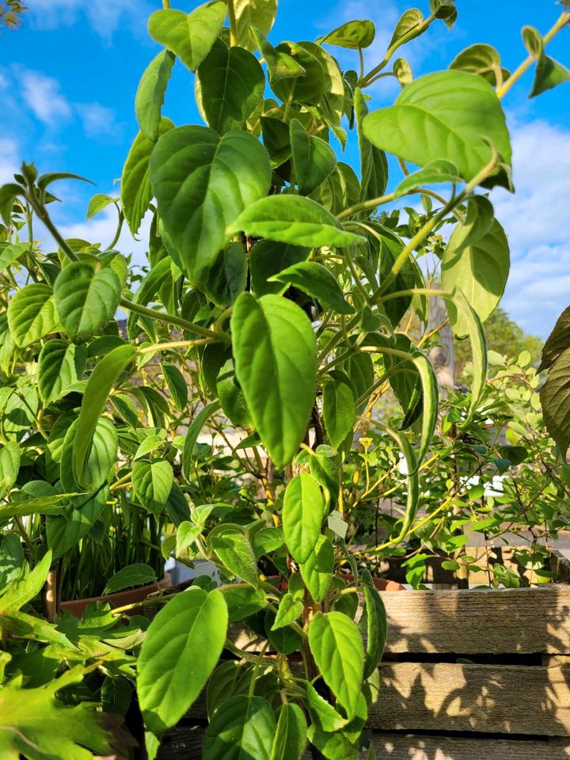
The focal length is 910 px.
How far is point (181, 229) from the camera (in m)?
0.939
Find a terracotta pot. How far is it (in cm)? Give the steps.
Pixel: (119, 598)
Endpoints: (62, 609), (171, 585)
Size in pixels = sqrt((171 - 62)^2 + (609 - 585)^2) = 112 px
True size ≈ 20.0 cm
Depth = focal length * true size / size in pixels = 910 * 20.0 / 112 = 162.5 cm
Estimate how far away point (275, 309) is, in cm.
92.5
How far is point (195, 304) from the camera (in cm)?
116.0
